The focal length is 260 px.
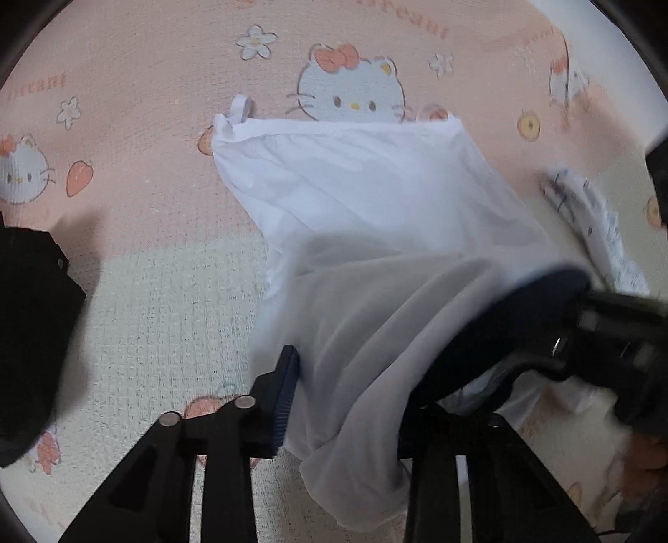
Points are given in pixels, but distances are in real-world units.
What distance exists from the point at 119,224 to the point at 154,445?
10.72 inches

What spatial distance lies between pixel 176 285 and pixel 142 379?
84mm

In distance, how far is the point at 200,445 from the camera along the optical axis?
62 mm

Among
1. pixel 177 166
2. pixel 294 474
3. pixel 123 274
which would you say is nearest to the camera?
pixel 294 474

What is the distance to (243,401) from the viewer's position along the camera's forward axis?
0.255ft

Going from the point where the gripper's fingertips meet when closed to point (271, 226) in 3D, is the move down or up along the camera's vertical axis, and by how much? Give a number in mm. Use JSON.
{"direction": "up", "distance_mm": 84}

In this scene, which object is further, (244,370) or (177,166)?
(177,166)

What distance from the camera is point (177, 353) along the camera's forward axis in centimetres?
16.3

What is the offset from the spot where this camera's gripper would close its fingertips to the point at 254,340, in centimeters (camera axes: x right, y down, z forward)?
(-5.2, 0.6, 4.1)

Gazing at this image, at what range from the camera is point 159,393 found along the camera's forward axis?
0.476ft

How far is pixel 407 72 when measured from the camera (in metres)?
0.287

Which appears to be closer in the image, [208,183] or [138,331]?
[138,331]

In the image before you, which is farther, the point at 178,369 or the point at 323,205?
the point at 323,205

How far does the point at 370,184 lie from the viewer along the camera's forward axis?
0.844 ft

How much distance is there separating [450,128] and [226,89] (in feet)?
1.122

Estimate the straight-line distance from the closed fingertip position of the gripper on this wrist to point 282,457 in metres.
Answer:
0.085

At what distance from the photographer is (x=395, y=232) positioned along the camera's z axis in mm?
228

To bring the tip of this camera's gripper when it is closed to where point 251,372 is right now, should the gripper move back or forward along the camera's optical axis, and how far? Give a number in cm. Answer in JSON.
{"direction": "forward", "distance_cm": 3.0}

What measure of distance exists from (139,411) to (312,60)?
1.421 feet

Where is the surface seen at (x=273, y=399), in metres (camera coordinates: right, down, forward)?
(-0.019, 0.040, 0.080)

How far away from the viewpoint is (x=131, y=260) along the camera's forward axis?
19.6 centimetres

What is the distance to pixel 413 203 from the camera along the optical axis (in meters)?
0.251

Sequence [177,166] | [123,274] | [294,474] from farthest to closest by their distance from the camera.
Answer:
[177,166] > [123,274] > [294,474]

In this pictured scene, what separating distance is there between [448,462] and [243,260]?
0.199m

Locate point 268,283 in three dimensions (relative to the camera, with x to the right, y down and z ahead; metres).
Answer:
(-0.048, 0.002, 0.196)

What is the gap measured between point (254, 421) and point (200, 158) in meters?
0.313

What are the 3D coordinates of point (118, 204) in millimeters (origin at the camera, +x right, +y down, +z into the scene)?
(-261, -96, 227)
